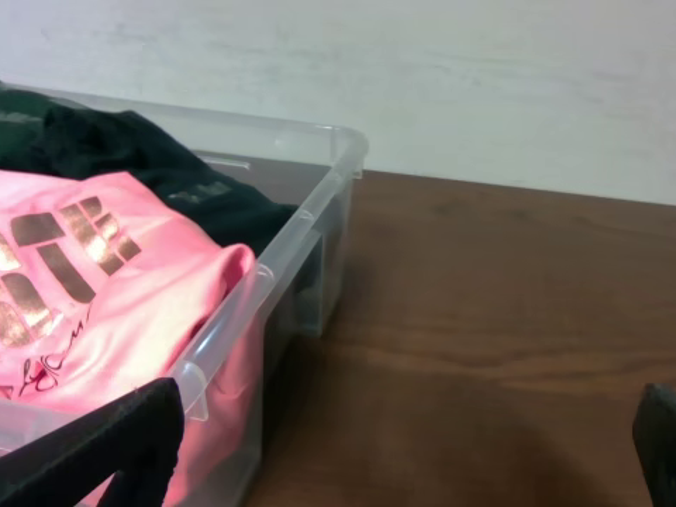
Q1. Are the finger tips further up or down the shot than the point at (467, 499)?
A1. Up.

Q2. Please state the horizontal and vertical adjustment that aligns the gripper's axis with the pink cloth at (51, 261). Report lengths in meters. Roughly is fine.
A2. Left 0.17 m, down 0.02 m.

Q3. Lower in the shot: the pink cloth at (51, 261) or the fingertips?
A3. The fingertips.

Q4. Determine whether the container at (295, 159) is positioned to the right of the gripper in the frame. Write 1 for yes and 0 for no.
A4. 0

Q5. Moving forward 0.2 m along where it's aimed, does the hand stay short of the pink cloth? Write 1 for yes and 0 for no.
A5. 0

